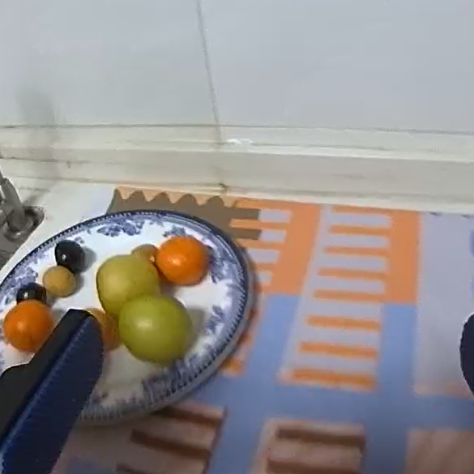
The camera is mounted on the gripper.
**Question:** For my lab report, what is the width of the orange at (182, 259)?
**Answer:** 0.041 meters

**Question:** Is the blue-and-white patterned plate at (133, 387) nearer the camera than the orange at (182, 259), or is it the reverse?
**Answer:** the blue-and-white patterned plate

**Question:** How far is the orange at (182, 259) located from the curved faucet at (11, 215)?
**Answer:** 0.238 meters

